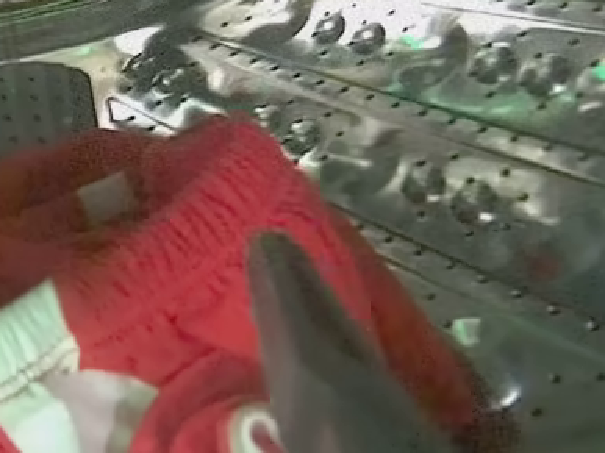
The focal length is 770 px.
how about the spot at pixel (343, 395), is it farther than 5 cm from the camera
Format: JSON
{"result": true}
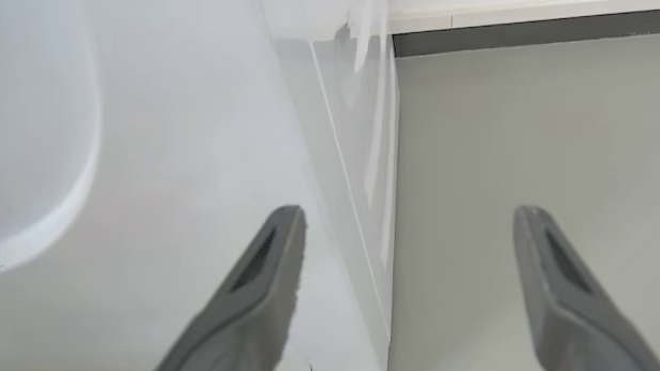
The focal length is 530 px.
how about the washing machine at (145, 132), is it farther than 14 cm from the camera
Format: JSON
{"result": true}
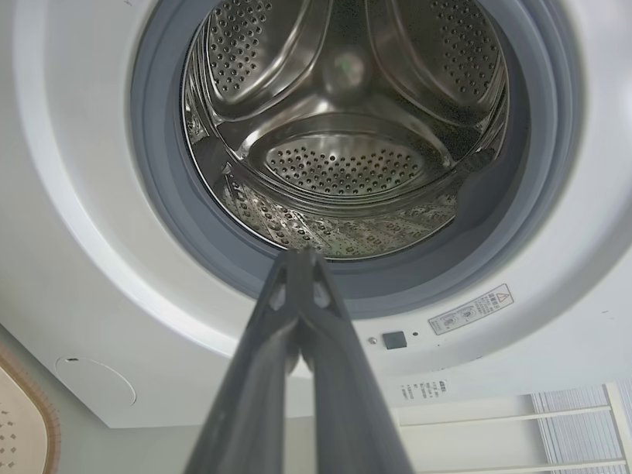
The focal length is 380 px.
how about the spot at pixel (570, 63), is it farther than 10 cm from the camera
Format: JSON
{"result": true}
